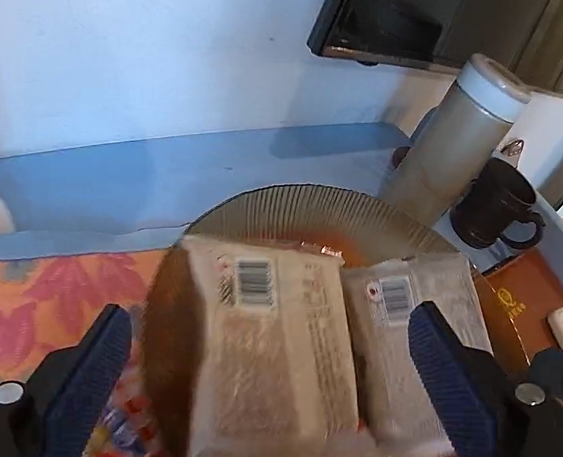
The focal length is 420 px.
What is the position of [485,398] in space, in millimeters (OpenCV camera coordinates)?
(42, 35, 74)

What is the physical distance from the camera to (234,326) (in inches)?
7.90

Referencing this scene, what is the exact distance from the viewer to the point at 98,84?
32.7 cm

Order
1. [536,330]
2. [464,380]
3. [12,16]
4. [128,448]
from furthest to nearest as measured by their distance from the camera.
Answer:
[536,330], [12,16], [128,448], [464,380]

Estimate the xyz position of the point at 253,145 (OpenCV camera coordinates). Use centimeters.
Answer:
(-3.1, -9.2, 46.3)

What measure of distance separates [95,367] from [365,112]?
55.4cm

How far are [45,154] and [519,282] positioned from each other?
522 millimetres

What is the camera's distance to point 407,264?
285 mm

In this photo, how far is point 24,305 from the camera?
232 mm

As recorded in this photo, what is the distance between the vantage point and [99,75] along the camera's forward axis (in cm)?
32.1

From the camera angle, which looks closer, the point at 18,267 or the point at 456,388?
the point at 456,388

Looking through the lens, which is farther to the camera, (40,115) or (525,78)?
(525,78)

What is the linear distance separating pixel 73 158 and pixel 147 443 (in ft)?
0.928

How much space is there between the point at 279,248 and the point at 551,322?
352mm

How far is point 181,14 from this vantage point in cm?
31.7

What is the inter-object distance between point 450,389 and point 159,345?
0.152 metres

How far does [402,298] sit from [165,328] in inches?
5.87

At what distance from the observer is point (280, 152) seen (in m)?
0.476

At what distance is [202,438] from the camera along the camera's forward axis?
166 mm

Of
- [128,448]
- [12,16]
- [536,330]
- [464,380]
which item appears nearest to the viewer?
[464,380]

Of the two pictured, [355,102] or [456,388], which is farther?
[355,102]

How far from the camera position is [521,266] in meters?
0.455

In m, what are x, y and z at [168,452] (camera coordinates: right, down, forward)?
(-0.049, 0.100, 0.164)
